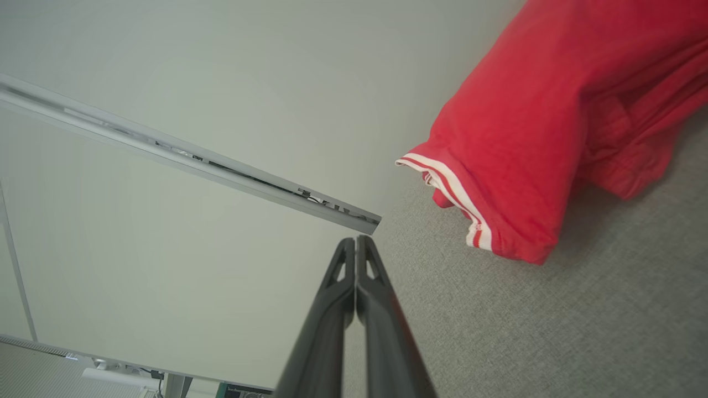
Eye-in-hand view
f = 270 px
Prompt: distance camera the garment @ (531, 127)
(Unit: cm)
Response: roughly 14.4 cm

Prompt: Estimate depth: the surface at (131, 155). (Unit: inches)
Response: roughly 26.3 in

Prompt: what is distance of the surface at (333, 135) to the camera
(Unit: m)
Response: roughly 0.676 m

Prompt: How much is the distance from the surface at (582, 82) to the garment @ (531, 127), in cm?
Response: roughly 2.9 cm

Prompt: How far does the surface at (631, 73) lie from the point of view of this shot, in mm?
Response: roughly 118 mm

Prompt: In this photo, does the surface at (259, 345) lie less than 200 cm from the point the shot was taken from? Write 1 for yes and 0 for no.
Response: 1

